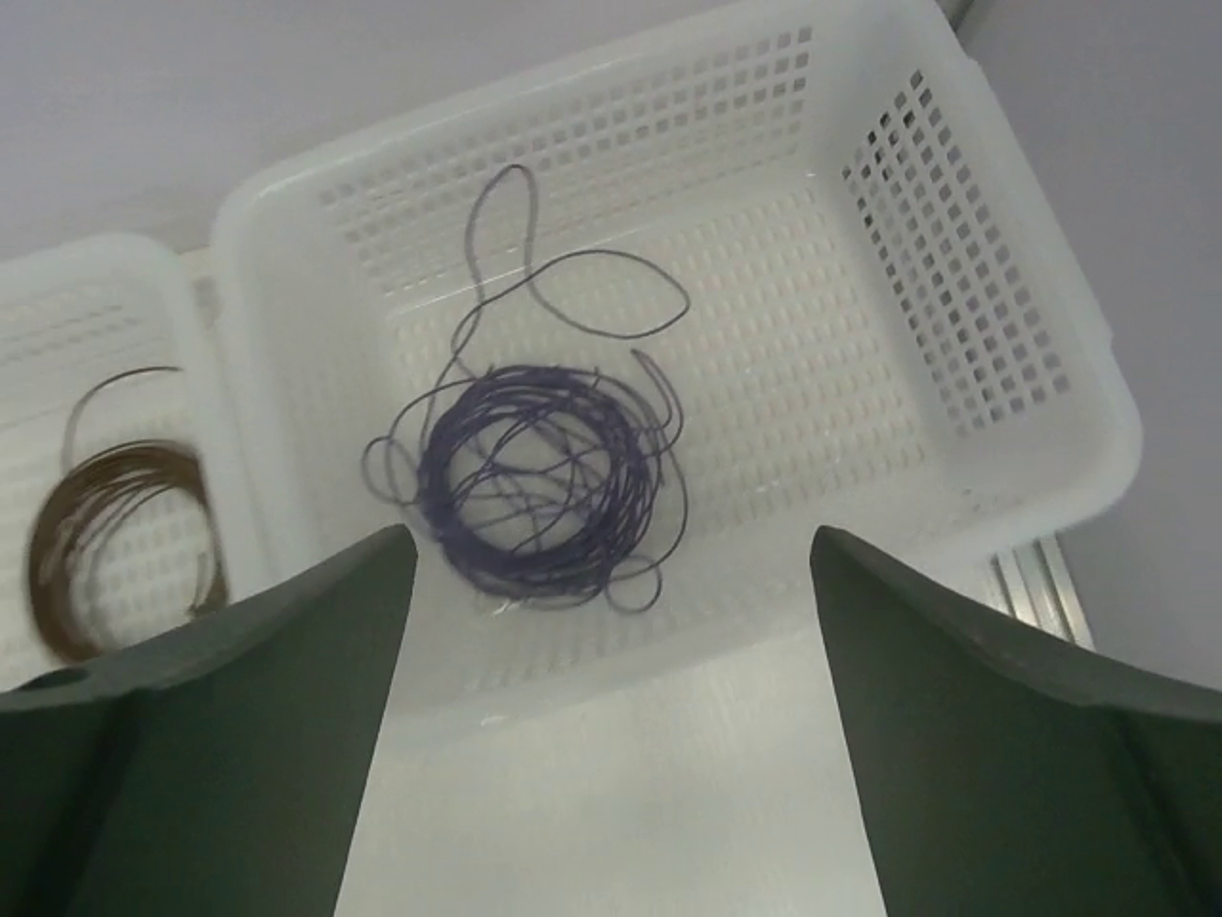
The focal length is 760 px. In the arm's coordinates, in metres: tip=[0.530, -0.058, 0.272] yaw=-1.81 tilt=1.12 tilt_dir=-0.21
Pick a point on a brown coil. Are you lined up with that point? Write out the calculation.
Brown coil: pixel (115, 526)
Spot straight below the gripper: (648, 598)
Offset right in the picture ≈ -0.312 m
Offset up in the picture ≈ 0.038 m
Picture right, in the arm's axes = (cos(yaw), sin(yaw)) = (cos(-1.81), sin(-1.81)) = (-0.237, -0.972)
Picture up, in the arm's axes = (-sin(yaw), cos(yaw)) = (0.972, -0.237)
Move = offset right × picture right + offset up × picture up = -0.312 × (-0.237, -0.972) + 0.038 × (0.972, -0.237) = (0.111, 0.294) m
Target = tip + move = (0.530, -0.058) + (0.111, 0.294) = (0.641, 0.236) m
Length of the move = √(0.111² + 0.294²) = 0.314 m
Lined up (within 0.02 m)? 0.314 ≥ 0.02, so no
